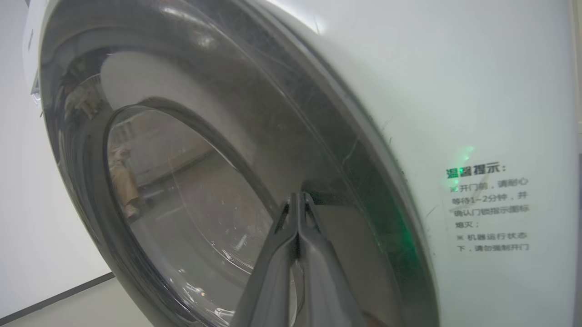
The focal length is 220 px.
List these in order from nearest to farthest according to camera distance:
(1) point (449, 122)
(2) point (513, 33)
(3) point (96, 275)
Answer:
(2) point (513, 33)
(1) point (449, 122)
(3) point (96, 275)

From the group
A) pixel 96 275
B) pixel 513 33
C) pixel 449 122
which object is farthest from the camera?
pixel 96 275

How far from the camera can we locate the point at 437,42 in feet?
0.301

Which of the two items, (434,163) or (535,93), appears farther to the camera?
(434,163)

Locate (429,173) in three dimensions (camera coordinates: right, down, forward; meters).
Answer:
(0.067, 0.005, 0.107)

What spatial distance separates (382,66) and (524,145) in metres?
0.067

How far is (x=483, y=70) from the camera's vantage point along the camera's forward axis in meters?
0.086

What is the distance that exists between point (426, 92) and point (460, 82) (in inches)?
0.51

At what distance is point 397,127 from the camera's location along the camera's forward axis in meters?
0.111

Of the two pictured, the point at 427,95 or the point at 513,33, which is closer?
the point at 513,33

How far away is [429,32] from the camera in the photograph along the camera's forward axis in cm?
9.2

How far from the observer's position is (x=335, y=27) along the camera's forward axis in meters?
0.109

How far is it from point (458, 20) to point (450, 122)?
41mm

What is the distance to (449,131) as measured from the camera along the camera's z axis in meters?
0.101

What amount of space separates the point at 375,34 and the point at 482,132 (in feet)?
0.210

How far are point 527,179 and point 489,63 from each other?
51mm

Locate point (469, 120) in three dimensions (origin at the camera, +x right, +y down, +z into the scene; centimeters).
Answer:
(7.8, -1.9, 9.5)

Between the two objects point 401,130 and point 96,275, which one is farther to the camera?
point 96,275

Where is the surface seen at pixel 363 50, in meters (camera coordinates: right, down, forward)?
(0.036, -0.055, 0.107)

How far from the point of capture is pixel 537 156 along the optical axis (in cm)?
8.6

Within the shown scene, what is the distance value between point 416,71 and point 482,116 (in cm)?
3.3

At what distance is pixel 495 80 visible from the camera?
0.280 feet

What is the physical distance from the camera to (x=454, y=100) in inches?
3.76
